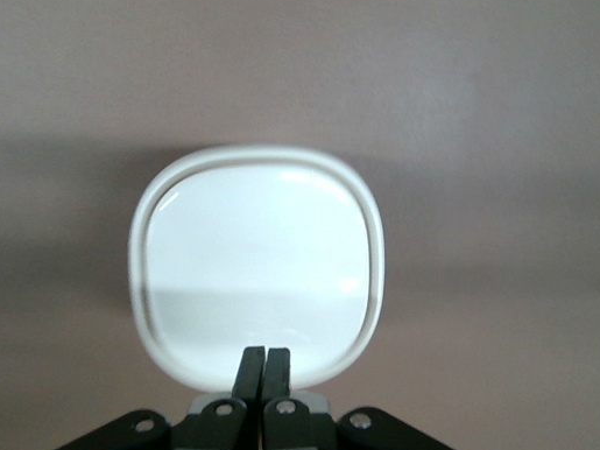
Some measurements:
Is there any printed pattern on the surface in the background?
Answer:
No, it is plain, with only soft shading and shadows across it.
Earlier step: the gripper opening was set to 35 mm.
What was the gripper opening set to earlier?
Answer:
It was set to 35 mm.
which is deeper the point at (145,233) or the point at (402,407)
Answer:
The point at (402,407)
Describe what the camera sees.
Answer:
A white, rounded-square object with a raised rim sits against a plain brownish-grey surface. The black fingers of a gripper reach in from the bottom and overlap its lower edge. A darker band of shadow runs across the surface behind it.
